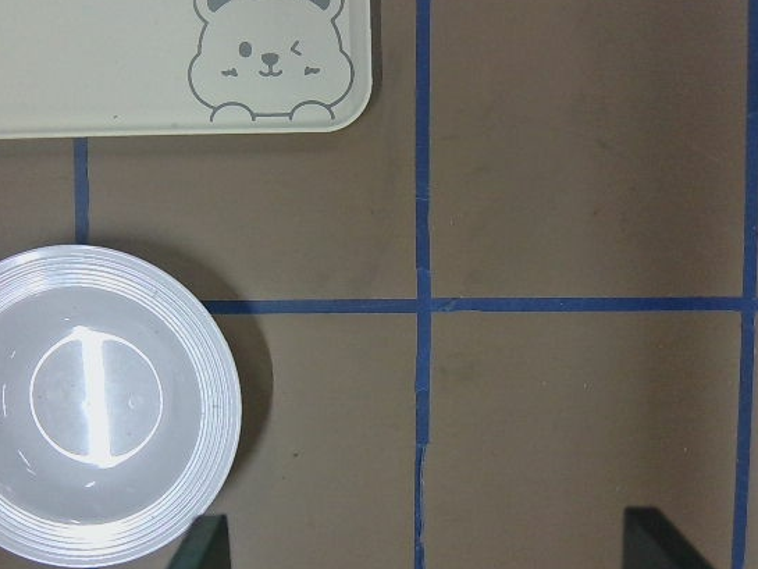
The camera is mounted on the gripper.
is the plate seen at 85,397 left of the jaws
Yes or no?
Yes.

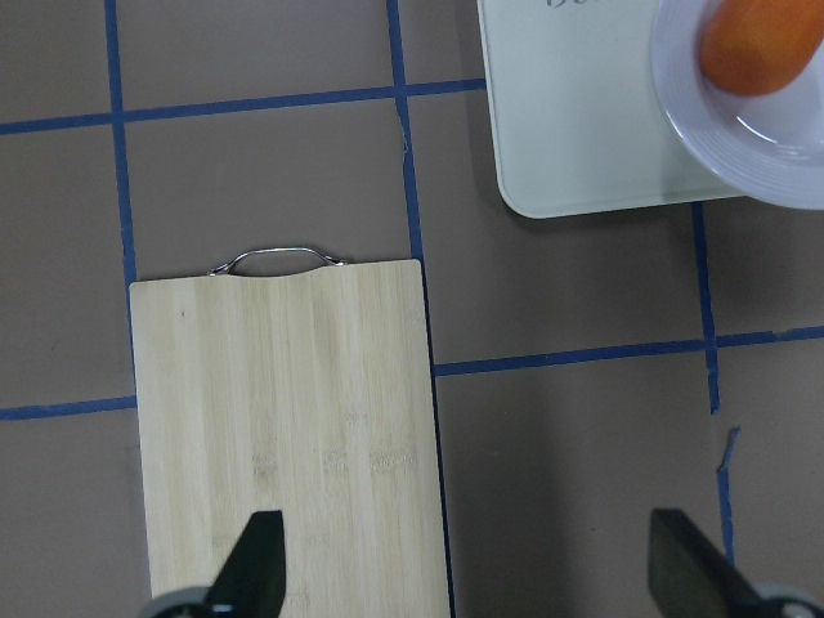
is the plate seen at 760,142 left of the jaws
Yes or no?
No.

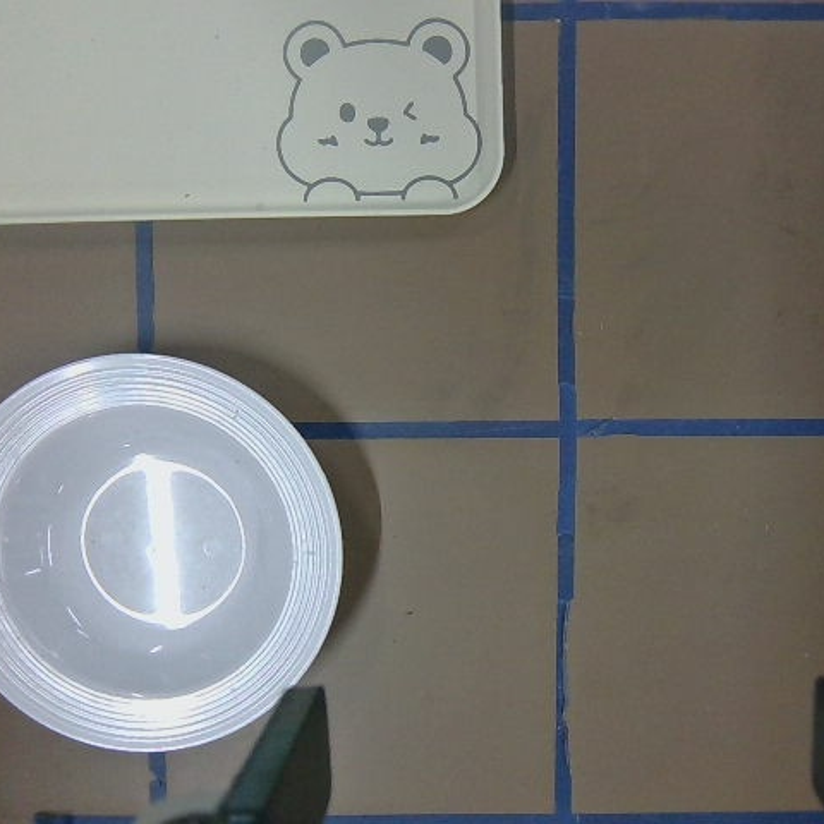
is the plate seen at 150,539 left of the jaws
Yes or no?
Yes.

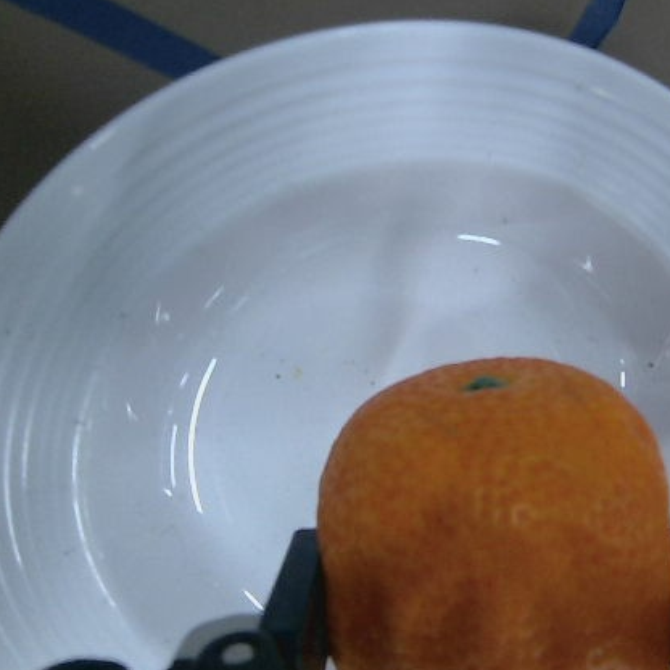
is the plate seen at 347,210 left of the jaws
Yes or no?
Yes.

